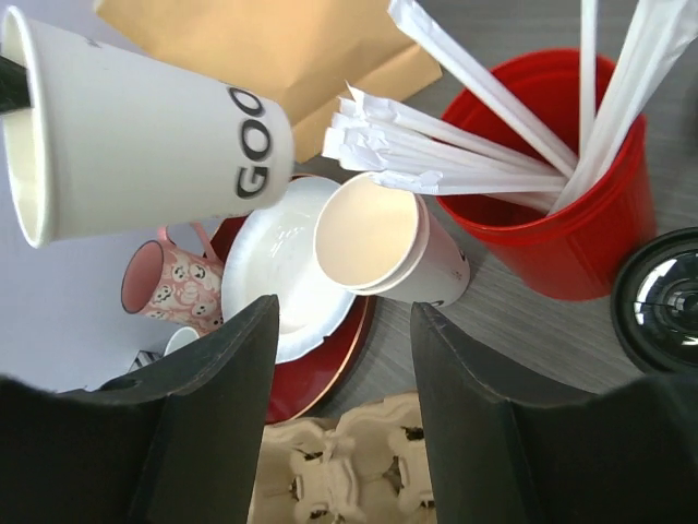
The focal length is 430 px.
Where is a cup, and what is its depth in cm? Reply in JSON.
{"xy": [170, 284], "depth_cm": 46.7}
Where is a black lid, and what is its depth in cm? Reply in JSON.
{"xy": [656, 289], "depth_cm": 23.4}
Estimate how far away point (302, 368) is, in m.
0.437
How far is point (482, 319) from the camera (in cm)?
36.1
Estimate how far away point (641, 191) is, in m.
0.227
